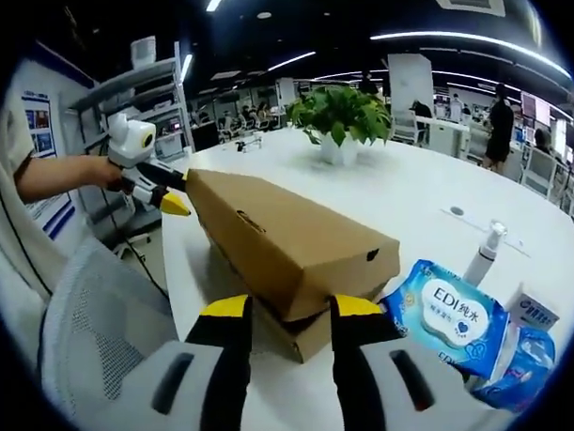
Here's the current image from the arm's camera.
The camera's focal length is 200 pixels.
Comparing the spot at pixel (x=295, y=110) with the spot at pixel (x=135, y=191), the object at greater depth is the spot at pixel (x=295, y=110).
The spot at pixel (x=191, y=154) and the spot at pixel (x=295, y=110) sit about 107.3 cm from each other.
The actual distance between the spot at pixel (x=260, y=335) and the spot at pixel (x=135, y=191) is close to 26.1 cm.
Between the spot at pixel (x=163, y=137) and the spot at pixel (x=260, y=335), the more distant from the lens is the spot at pixel (x=163, y=137).
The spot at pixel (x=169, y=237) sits 42.8 cm from the camera.
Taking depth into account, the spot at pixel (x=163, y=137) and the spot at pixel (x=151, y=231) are 110.7 cm apart.
